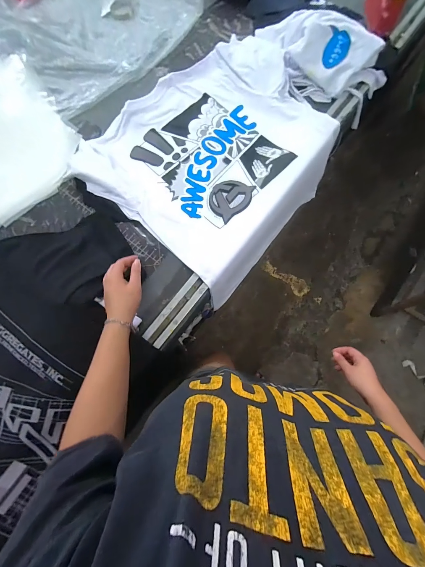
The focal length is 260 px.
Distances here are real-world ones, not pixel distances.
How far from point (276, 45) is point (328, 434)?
3.457ft

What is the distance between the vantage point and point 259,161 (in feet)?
2.42

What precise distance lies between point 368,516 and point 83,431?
0.34 metres

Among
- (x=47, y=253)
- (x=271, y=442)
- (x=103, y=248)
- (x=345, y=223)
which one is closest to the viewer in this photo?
(x=271, y=442)

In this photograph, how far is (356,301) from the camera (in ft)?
4.91

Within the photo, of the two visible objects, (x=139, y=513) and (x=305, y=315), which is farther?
(x=305, y=315)

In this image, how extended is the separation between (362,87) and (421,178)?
49.76 inches

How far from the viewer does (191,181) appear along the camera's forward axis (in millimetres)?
730

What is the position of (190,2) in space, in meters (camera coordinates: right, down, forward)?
(-0.076, -0.967, 0.893)

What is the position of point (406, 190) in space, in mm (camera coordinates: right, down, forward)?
(1237, -596, 1654)

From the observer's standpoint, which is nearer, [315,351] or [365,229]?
[315,351]

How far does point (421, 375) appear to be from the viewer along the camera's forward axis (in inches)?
54.66

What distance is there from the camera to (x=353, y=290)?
59.04 inches

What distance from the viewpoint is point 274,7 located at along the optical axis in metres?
0.91

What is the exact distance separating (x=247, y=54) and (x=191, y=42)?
0.25 metres

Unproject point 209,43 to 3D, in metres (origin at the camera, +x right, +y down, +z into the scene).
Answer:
(-0.011, -0.825, 0.890)

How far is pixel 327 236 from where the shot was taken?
155.7cm

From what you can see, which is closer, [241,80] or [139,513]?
[139,513]

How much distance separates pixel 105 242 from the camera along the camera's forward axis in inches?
26.36

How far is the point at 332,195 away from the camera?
153.8 cm

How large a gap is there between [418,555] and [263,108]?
93.1 centimetres

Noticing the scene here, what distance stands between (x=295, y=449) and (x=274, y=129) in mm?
811

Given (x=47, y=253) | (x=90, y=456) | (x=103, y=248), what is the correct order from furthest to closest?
1. (x=103, y=248)
2. (x=47, y=253)
3. (x=90, y=456)
